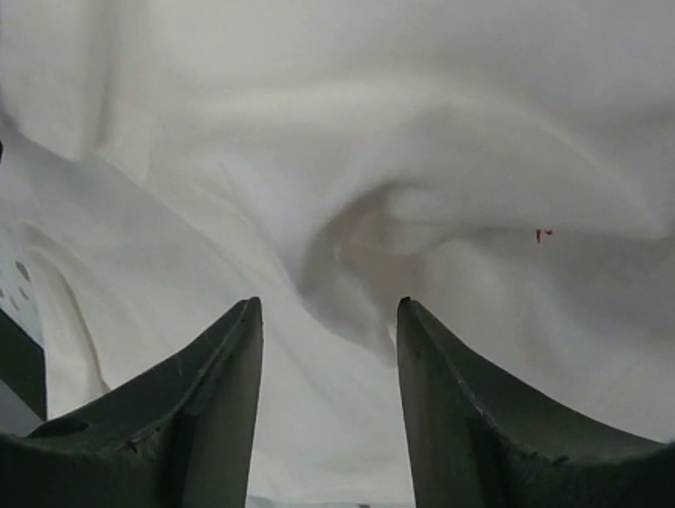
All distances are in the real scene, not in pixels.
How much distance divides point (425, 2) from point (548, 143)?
4.3 cm

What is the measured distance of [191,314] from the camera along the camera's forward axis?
280 mm

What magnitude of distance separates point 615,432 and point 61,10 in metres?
0.205

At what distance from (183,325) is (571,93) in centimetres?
21.1

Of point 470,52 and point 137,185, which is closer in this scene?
point 470,52

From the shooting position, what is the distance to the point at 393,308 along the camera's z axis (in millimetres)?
198

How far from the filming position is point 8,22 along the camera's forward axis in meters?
0.219

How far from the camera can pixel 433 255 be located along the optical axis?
178mm

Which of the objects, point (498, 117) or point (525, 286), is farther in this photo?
point (525, 286)

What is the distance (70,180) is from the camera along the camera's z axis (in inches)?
11.03

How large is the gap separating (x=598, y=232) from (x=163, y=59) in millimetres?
144

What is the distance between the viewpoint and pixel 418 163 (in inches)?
6.17

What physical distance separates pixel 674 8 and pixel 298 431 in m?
0.227

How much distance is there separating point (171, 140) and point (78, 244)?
124 mm

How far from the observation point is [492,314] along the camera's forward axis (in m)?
0.178

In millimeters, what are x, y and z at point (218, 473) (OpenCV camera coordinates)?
(-19, 34, 95)

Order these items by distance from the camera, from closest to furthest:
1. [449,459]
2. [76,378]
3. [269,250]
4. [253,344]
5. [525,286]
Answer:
[449,459] < [253,344] < [525,286] < [269,250] < [76,378]

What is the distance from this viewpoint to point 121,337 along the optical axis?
334mm

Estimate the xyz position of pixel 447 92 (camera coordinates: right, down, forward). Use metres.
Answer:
(0.027, -0.039, 0.148)

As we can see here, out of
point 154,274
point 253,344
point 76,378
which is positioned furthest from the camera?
point 76,378

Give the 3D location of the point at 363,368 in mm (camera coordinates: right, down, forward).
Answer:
(10, 42, 228)

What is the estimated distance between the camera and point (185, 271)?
26.4cm

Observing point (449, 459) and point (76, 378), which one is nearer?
point (449, 459)
